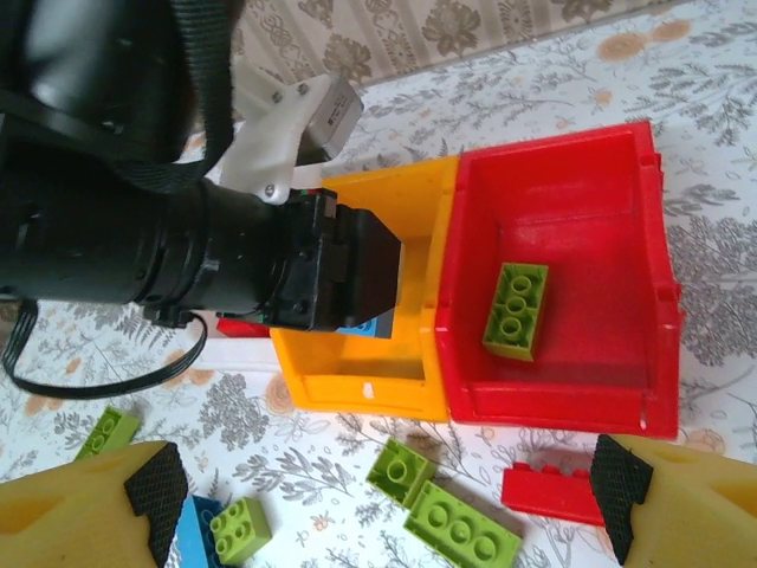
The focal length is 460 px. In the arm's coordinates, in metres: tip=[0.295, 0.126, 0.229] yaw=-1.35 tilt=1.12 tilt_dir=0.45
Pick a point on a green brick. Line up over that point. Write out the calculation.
Green brick: pixel (400, 470)
Where the gripper would land: (553, 557)
Gap right in the image ≈ -0.081 m
Gap up in the image ≈ 0.053 m
Image right, in the arm's axes = (cos(yaw), sin(yaw)) = (cos(-1.35), sin(-1.35)) = (0.219, -0.976)
Image up, in the arm's axes = (-sin(yaw), cos(yaw)) = (0.976, 0.219)
Move = gap right * image right + gap up * image up = -0.081 * (0.219, -0.976) + 0.053 * (0.976, 0.219) = (0.034, 0.091) m
Goal = tip + move = (0.295, 0.126) + (0.034, 0.091) = (0.329, 0.217) m
Distance to move = sqrt(0.034^2 + 0.091^2) = 0.097 m
Lined up before the move (within 0.02 m)? 0.097 >= 0.02, so no
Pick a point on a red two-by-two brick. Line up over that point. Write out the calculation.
Red two-by-two brick: pixel (548, 494)
Where the gripper would land: (553, 557)
Gap right in the image ≈ 0.008 m
Gap up in the image ≈ 0.027 m
Image right, in the arm's axes = (cos(yaw), sin(yaw)) = (cos(-1.35), sin(-1.35)) = (0.219, -0.976)
Image up, in the arm's axes = (-sin(yaw), cos(yaw)) = (0.976, 0.219)
Move = gap right * image right + gap up * image up = 0.008 * (0.219, -0.976) + 0.027 * (0.976, 0.219) = (0.028, -0.002) m
Goal = tip + move = (0.295, 0.126) + (0.028, -0.002) = (0.323, 0.124) m
Distance to move = sqrt(0.028^2 + (-0.002)^2) = 0.028 m
Lined up before the move (within 0.02 m)? 0.028 >= 0.02, so no
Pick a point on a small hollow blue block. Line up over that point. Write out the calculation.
Small hollow blue block: pixel (195, 541)
Where the gripper would land: (553, 557)
Gap right in the image ≈ -0.228 m
Gap up in the image ≈ 0.018 m
Image right, in the arm's axes = (cos(yaw), sin(yaw)) = (cos(-1.35), sin(-1.35)) = (0.219, -0.976)
Image up, in the arm's axes = (-sin(yaw), cos(yaw)) = (0.976, 0.219)
Move = gap right * image right + gap up * image up = -0.228 * (0.219, -0.976) + 0.018 * (0.976, 0.219) = (-0.032, 0.226) m
Goal = tip + move = (0.295, 0.126) + (-0.032, 0.226) = (0.263, 0.352) m
Distance to move = sqrt((-0.032)^2 + 0.226^2) = 0.228 m
Lined up before the move (within 0.02 m)? 0.228 >= 0.02, so no
